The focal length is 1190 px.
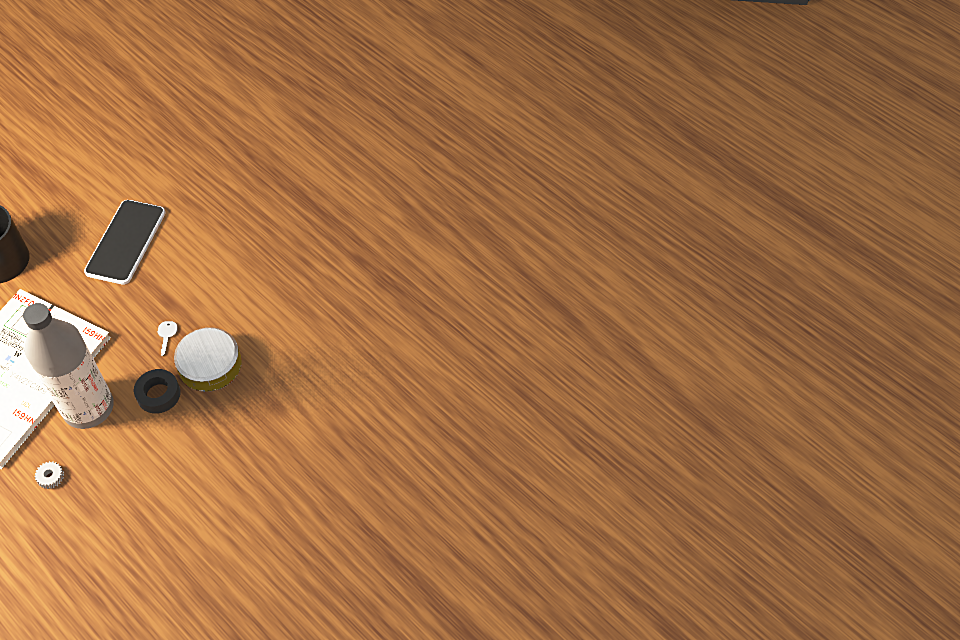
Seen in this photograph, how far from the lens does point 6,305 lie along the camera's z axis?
1.651 meters

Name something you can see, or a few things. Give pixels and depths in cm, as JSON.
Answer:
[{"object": "can", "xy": [207, 359], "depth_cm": 157.6}]

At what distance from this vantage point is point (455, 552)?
4.795 ft

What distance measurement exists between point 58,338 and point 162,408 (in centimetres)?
19.2

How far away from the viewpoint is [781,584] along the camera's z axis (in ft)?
4.717

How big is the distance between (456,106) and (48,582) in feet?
3.033

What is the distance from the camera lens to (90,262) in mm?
1698

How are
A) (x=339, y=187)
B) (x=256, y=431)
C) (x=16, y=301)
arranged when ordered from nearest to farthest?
(x=256, y=431)
(x=16, y=301)
(x=339, y=187)

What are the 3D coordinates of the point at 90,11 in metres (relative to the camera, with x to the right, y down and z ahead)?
(-0.655, -0.519, 2.000)

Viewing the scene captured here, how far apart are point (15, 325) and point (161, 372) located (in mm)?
228

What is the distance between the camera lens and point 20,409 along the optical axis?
1.559 meters

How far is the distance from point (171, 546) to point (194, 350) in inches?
10.47

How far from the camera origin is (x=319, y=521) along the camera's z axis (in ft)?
4.871

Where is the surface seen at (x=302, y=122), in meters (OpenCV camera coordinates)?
(-0.277, -0.309, 1.859)

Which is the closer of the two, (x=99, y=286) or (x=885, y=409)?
(x=885, y=409)

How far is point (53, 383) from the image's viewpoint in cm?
146.2

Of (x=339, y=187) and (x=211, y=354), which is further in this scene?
(x=339, y=187)

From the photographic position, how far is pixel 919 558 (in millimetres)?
1456
